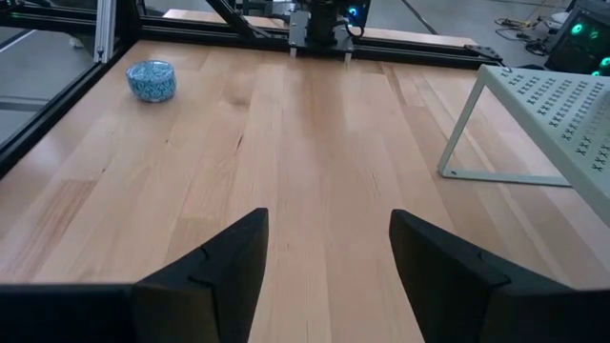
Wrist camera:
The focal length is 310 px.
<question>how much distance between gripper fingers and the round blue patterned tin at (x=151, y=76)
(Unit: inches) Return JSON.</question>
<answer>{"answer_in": 15.8}</answer>
